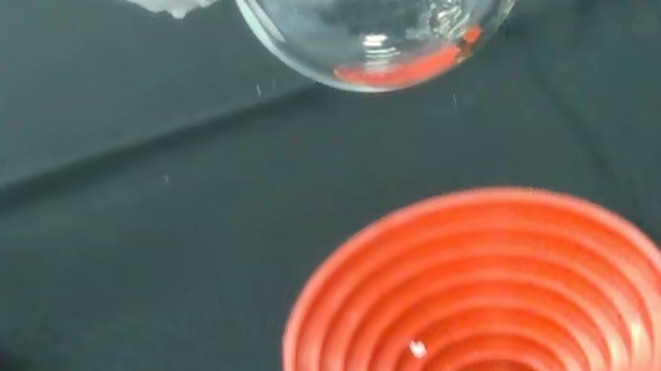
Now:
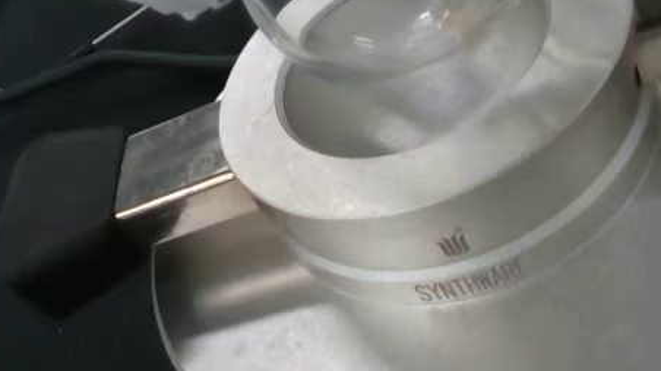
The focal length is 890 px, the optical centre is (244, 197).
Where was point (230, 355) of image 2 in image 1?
out of view
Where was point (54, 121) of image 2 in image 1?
out of view
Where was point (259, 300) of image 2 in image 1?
out of view
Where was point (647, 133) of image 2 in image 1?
out of view
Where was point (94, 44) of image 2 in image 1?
out of view
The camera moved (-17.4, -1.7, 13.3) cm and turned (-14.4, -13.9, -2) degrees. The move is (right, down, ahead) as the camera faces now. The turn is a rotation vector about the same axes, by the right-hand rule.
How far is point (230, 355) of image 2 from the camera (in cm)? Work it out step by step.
In image 1: out of view, so can't triangulate
Depth ~ 17.6 cm
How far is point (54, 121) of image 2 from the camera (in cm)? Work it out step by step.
In image 1: out of view, so can't triangulate
Depth ~ 44.6 cm
